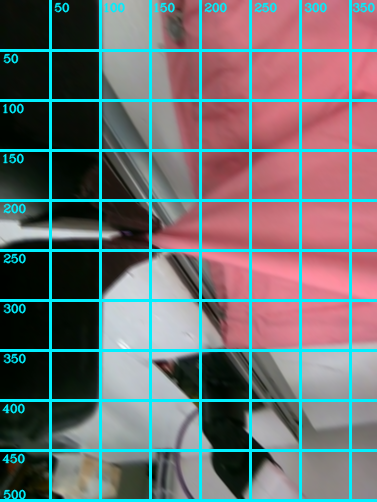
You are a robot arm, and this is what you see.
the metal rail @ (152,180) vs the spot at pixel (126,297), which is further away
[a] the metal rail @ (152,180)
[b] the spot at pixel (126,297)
b
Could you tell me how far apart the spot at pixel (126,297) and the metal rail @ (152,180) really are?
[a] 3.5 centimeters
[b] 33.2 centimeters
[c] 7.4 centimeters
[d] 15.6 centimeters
d
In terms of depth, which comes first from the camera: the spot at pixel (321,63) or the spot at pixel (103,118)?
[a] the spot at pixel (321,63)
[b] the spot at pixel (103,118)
a
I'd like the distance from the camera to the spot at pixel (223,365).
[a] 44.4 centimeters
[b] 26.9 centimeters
a
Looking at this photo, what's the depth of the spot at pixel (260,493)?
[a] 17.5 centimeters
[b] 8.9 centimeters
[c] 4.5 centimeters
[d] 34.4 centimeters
d
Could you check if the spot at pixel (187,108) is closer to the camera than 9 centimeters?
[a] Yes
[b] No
b
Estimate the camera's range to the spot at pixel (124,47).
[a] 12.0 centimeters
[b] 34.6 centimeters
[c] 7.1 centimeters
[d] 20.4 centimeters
d
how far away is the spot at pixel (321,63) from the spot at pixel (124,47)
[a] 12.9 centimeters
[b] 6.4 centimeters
a
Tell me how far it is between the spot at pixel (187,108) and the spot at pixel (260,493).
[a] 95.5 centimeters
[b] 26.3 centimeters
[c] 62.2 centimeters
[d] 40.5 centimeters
d
